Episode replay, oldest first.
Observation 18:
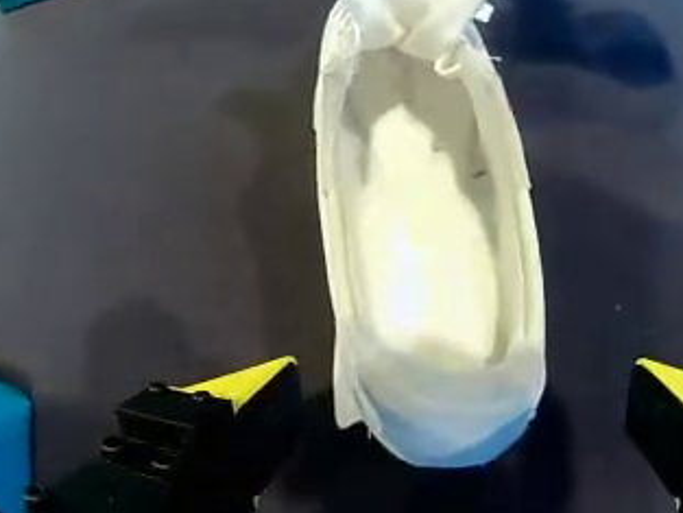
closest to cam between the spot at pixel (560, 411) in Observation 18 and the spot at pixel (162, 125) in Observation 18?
the spot at pixel (560, 411) in Observation 18
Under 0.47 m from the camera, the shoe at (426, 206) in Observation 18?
yes
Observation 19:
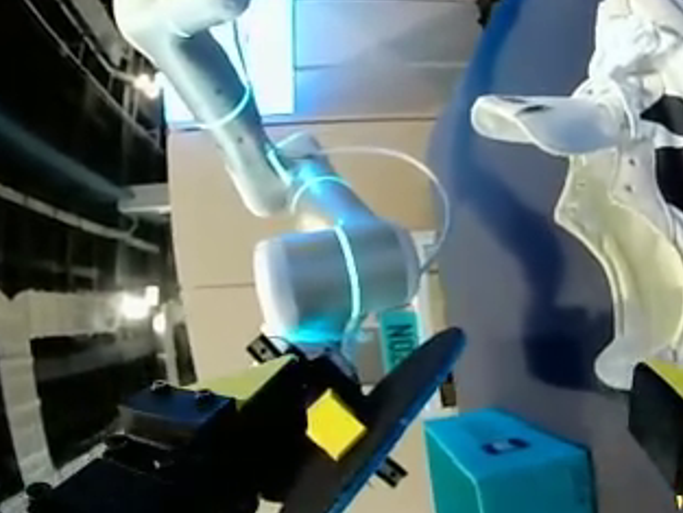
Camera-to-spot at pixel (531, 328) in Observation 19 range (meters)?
approx. 0.601 m
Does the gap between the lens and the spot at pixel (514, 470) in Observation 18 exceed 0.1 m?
yes
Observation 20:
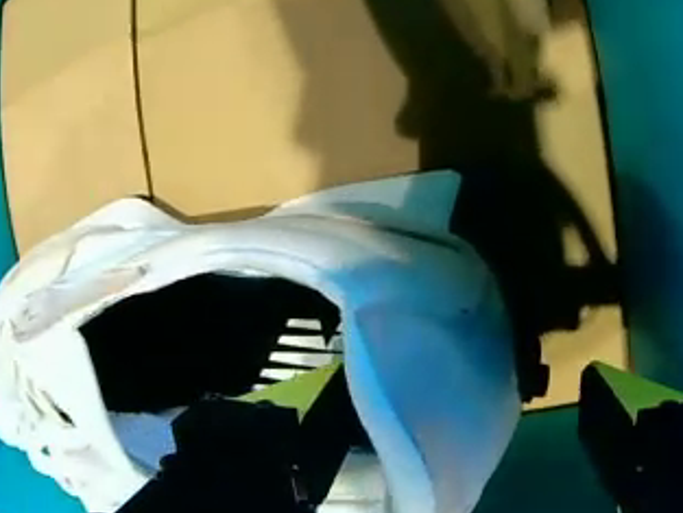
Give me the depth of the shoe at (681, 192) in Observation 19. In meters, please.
approx. 0.193 m
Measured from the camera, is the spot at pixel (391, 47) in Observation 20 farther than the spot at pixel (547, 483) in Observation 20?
yes
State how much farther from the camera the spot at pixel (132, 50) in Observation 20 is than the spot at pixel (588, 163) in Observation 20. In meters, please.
approx. 0.049 m
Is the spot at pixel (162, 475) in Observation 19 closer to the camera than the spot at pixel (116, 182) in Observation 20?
yes
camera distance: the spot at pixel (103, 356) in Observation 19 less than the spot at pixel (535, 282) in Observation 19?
no
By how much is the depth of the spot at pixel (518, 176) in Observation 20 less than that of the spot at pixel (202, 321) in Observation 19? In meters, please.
2.271 m
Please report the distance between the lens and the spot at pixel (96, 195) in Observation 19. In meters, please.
approx. 5.326 m
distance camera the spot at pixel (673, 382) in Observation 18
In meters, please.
approx. 0.074 m
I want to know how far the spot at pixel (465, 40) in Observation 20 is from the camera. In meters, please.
approx. 0.160 m
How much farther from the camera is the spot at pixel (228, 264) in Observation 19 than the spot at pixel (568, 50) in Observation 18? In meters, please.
2.115 m
